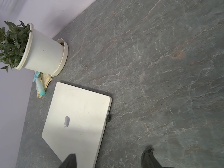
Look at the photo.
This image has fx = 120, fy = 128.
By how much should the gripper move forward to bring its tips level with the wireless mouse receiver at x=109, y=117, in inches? 6.9
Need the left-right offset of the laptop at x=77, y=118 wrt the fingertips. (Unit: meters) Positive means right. -0.097
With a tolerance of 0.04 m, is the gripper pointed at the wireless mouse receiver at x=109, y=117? No
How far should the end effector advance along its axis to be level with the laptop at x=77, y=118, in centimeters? 23.4
